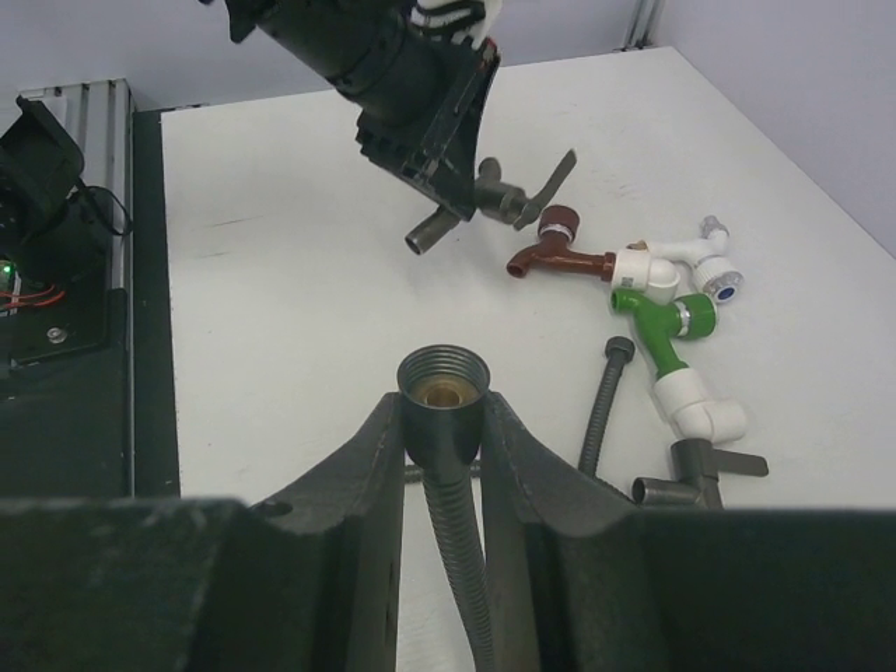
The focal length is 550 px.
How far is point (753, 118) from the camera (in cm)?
67.7
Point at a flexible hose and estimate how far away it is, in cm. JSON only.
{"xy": [450, 500], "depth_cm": 14.3}
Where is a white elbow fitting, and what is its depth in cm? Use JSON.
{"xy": [697, 416], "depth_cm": 40.6}
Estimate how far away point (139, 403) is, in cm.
42.6
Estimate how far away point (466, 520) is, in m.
0.149
